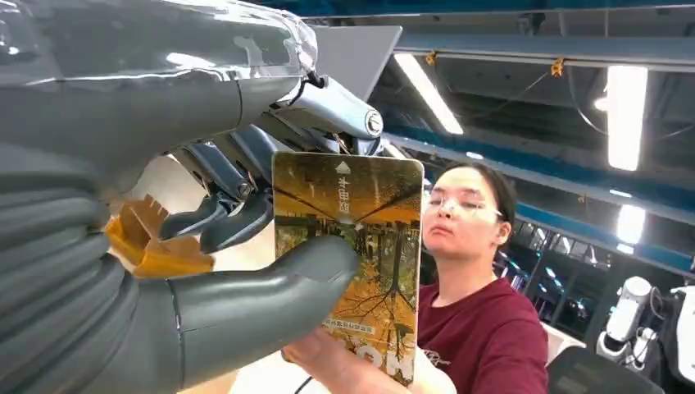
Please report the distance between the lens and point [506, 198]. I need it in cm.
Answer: approx. 69.2cm
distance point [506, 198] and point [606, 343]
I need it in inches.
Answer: approx. 52.0in
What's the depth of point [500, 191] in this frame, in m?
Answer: approx. 0.692m
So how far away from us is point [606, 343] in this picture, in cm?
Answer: approx. 152.1cm
